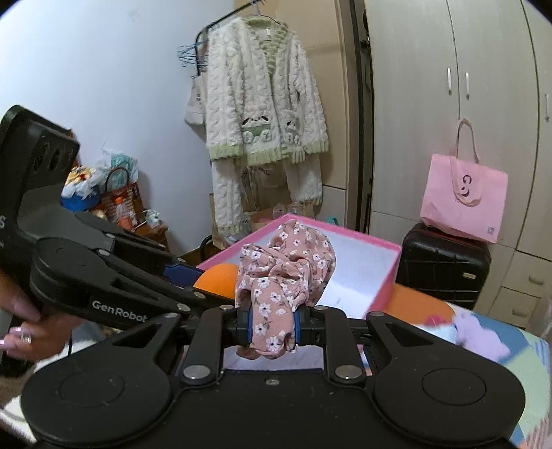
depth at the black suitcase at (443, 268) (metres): 0.723
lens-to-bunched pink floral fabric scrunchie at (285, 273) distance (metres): 0.122
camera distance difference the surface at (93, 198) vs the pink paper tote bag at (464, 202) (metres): 0.257
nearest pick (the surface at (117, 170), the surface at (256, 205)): surface at (117, 170)
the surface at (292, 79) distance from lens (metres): 0.929
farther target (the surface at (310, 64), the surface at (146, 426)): surface at (310, 64)
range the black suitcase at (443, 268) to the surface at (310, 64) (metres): 1.047
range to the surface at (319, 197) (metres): 1.303
